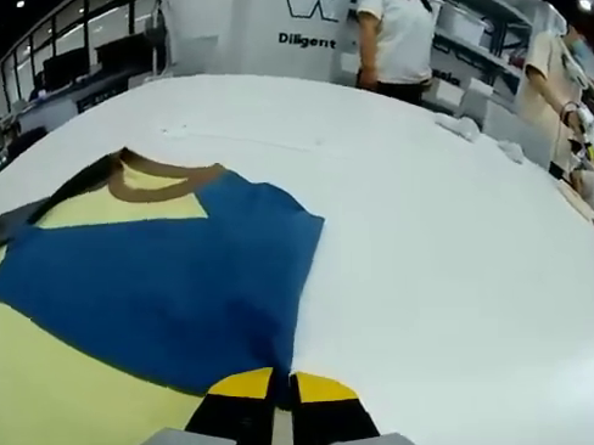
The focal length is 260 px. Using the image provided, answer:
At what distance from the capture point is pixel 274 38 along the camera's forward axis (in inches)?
77.64

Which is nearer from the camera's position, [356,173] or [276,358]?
[276,358]

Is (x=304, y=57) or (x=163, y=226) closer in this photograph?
(x=163, y=226)

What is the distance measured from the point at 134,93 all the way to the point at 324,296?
866mm

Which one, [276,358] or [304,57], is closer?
[276,358]

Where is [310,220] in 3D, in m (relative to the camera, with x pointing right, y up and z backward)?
(0.011, 0.001, -0.198)

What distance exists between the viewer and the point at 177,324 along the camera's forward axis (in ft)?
0.40

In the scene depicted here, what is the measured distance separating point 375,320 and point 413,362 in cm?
3.7

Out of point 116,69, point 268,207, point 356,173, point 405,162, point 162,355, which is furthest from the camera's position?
point 116,69

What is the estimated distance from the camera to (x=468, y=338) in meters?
0.14

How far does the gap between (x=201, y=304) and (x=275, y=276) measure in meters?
0.05

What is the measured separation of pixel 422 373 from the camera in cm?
12.0

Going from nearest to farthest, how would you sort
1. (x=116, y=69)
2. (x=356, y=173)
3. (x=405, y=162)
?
(x=356, y=173) → (x=405, y=162) → (x=116, y=69)

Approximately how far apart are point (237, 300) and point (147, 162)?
0.21 m

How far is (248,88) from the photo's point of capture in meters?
0.61

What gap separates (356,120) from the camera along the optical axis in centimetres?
45.7

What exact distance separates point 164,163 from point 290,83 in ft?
1.92

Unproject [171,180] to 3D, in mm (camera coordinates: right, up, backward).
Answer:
(-123, 44, -230)

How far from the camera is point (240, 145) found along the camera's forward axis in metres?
0.31

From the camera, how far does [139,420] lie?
80 mm

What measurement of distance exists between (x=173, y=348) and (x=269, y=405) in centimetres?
7.1

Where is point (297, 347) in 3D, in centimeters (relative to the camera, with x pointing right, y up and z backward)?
(0.1, -6.8, -12.9)

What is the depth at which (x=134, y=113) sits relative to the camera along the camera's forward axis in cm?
44.3
